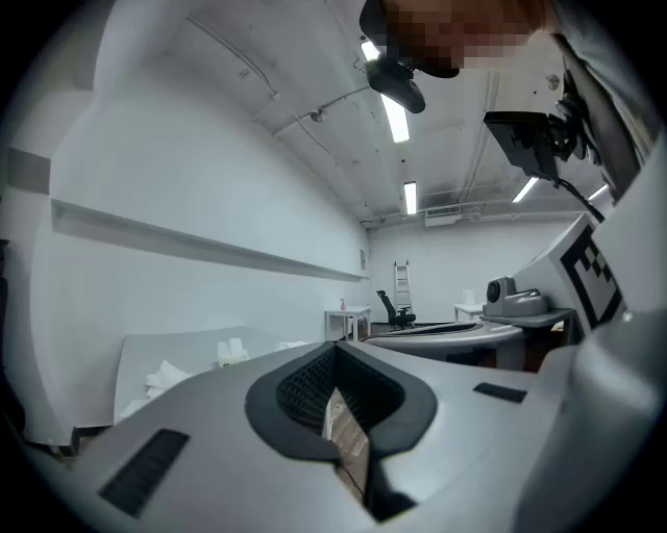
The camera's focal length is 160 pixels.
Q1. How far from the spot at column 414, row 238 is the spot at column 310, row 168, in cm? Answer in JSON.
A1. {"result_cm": 356}

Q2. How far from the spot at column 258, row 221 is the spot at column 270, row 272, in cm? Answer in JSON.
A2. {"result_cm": 59}

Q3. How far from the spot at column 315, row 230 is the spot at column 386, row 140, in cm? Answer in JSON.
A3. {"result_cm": 188}

